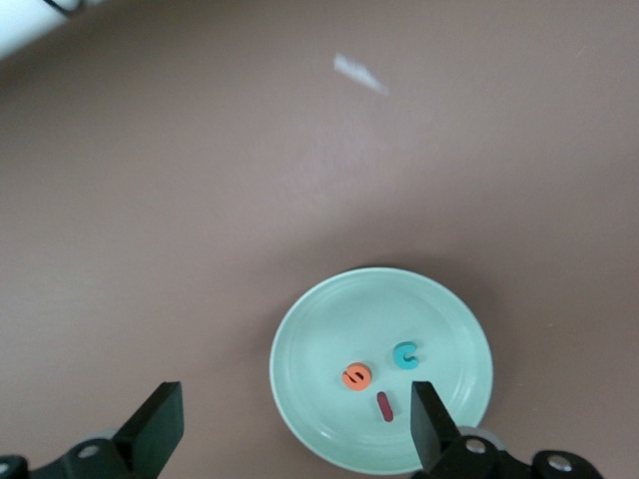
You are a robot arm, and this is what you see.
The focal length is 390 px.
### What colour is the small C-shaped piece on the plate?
Blue

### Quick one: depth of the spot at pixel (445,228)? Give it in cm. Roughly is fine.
35 cm

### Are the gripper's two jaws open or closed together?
The gripper's jaws are open, with a wide gap between them.

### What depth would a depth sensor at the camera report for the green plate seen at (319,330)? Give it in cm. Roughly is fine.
36 cm

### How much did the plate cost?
The photo can't tell us the plate's price.

